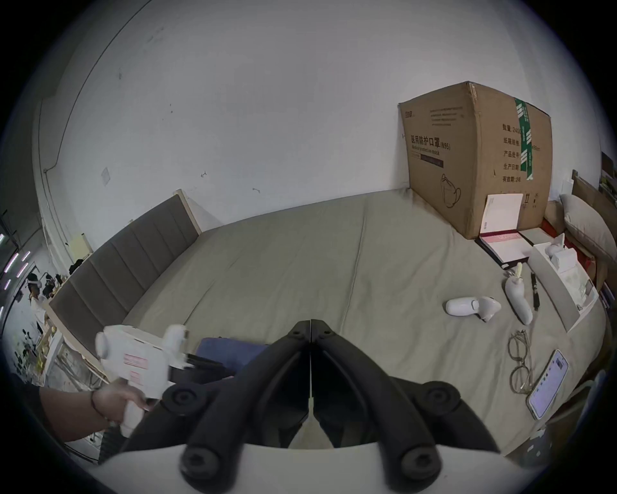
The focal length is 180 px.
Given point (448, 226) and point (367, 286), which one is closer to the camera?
point (367, 286)

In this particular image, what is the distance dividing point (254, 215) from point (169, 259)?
0.64 metres

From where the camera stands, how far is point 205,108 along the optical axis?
79.5 centimetres

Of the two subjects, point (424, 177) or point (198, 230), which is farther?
point (198, 230)

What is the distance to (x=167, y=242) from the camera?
950 mm

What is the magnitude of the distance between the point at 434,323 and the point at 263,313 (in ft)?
1.32

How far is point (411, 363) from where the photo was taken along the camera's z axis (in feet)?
0.81

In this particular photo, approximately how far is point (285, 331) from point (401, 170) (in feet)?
3.35

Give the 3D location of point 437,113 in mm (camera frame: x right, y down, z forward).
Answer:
(466, -483, 429)

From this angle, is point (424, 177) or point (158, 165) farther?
point (158, 165)

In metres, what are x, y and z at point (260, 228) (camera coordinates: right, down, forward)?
(-0.253, -0.100, 0.944)

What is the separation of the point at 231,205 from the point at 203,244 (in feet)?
1.08

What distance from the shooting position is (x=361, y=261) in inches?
20.33

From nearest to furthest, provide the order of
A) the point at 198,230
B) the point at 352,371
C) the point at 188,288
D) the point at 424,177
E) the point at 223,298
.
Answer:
the point at 352,371, the point at 223,298, the point at 188,288, the point at 424,177, the point at 198,230

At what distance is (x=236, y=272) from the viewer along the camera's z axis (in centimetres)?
64.2

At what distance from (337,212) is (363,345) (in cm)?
65.7

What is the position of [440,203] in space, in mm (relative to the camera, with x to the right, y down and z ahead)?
(549, -182, 616)

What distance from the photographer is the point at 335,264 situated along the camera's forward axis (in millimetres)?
537

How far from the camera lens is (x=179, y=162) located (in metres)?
1.00

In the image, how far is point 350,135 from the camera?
0.86 m

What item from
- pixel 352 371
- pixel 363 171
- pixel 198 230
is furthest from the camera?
pixel 198 230

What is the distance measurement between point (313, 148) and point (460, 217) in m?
0.79

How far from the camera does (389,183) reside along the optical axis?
971 mm
